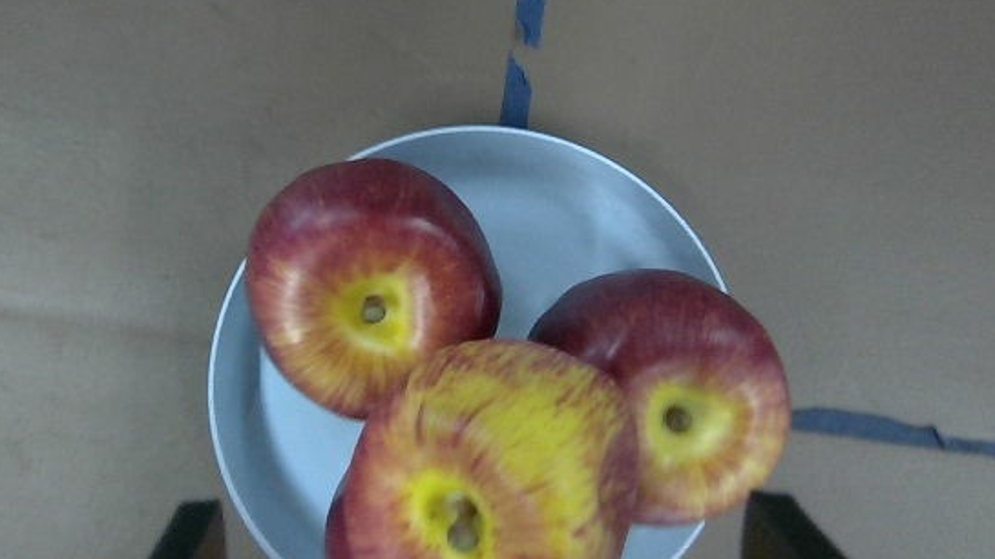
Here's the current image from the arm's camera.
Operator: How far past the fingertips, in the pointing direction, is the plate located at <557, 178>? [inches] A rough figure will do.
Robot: 5 in
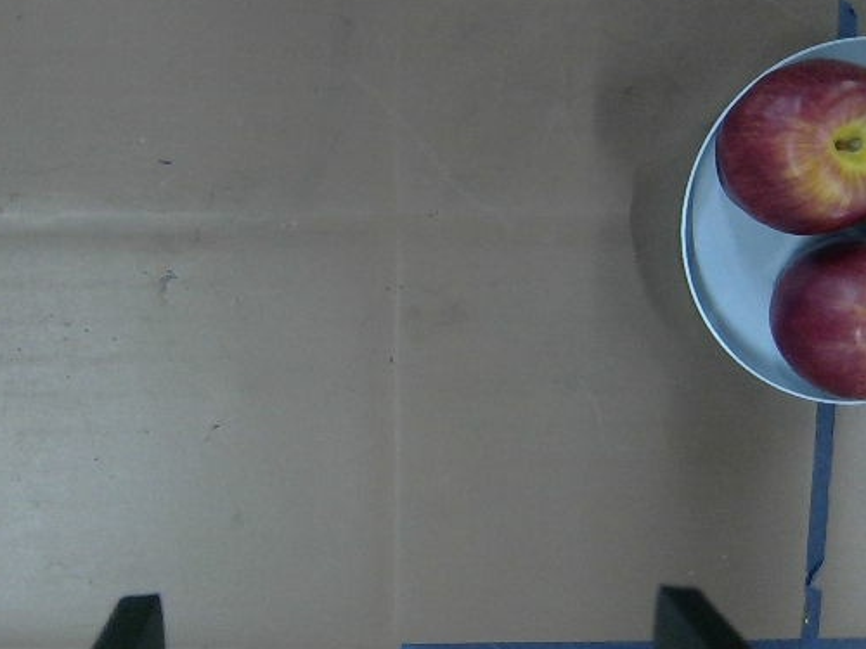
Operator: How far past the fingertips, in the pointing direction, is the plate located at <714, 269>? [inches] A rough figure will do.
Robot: 10 in
